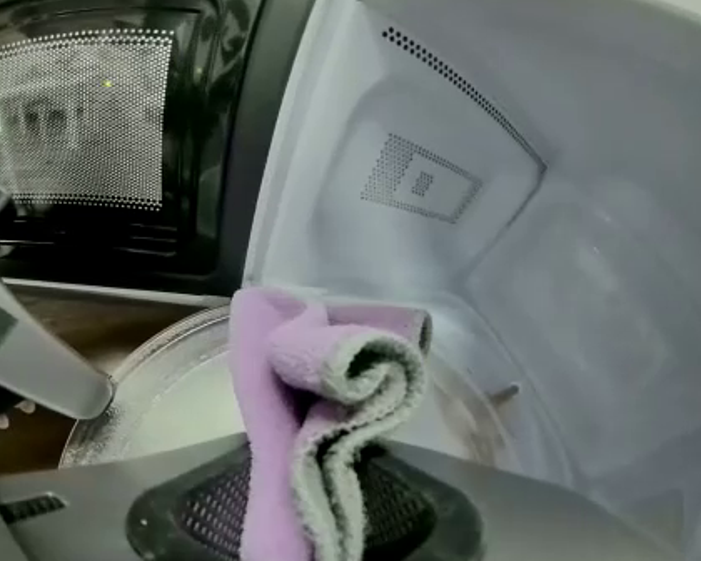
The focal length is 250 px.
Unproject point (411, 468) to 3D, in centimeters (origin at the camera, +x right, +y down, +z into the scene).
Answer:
(2.2, 6.1, 7.0)

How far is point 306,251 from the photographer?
7.08 inches

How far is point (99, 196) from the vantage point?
0.117 m

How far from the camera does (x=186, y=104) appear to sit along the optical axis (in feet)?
0.345

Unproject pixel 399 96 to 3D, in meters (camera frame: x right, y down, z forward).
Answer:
(0.032, -0.110, 0.137)

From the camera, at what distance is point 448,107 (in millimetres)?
154

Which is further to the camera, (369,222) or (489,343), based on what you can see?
(489,343)

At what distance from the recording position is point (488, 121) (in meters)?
0.166

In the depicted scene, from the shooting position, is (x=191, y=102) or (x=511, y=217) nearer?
(x=191, y=102)

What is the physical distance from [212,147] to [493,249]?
0.300 metres

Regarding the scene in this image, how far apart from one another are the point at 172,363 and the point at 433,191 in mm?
247

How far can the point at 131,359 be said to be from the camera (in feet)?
0.337

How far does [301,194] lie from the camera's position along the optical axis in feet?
0.483

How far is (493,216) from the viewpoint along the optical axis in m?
0.269

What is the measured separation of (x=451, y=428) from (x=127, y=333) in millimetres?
251

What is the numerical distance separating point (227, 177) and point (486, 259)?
0.950 feet

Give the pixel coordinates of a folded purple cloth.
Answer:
(311, 406)

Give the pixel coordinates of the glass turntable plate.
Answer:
(167, 393)

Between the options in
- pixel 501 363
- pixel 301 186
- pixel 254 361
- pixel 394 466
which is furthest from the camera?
pixel 501 363
